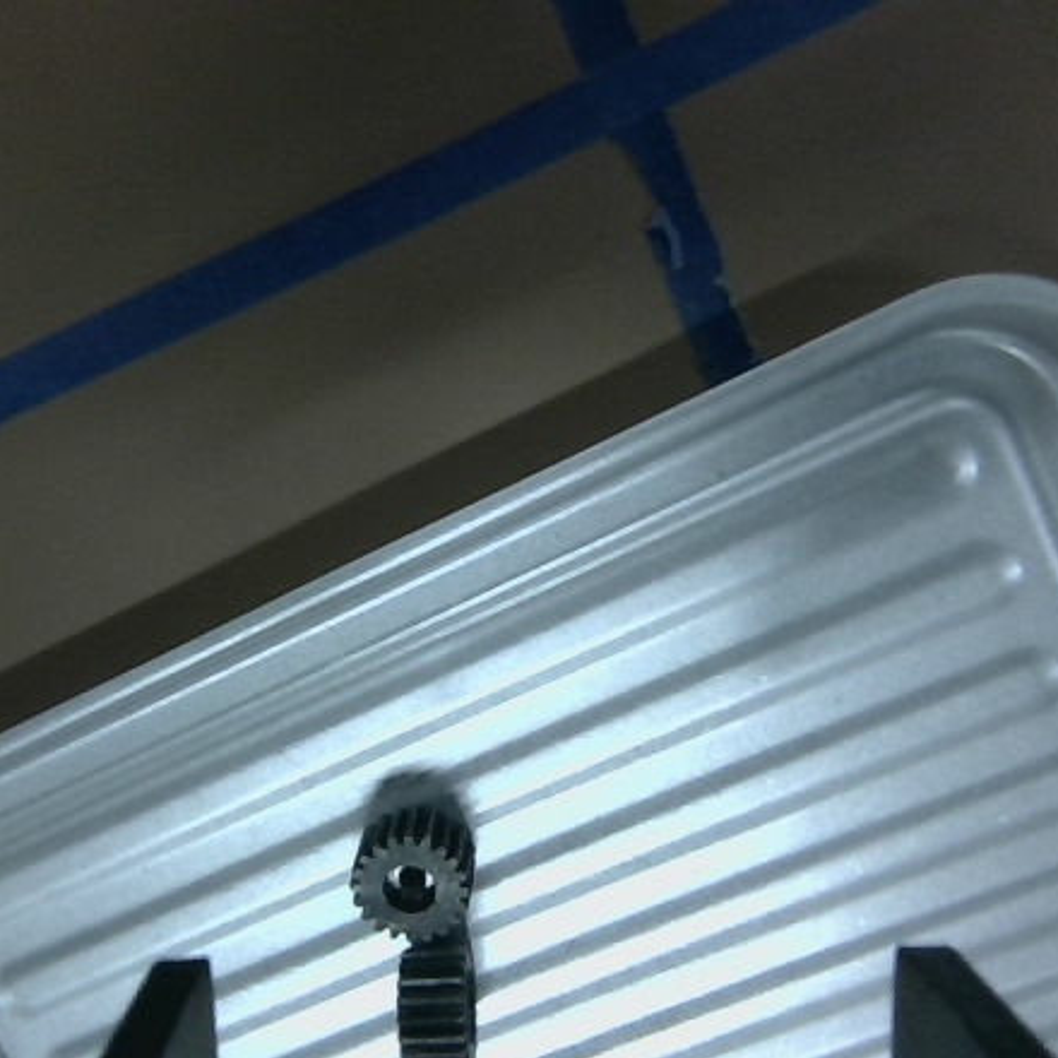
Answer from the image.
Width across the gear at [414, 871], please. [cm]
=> 2.0 centimeters
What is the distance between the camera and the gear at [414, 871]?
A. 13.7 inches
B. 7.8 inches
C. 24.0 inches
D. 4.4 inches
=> B.
